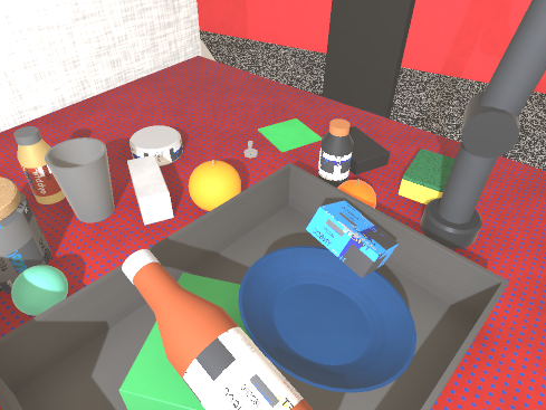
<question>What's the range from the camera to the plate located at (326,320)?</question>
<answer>roughly 15.9 inches</answer>
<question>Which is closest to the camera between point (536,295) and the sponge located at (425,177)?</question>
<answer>point (536,295)</answer>
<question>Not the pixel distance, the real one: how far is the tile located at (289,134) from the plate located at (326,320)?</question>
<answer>roughly 17.4 inches</answer>
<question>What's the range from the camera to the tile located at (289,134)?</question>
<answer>roughly 30.3 inches</answer>
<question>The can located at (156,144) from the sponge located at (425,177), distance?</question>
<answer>roughly 17.0 inches</answer>
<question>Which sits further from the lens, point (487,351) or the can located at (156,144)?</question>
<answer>the can located at (156,144)</answer>
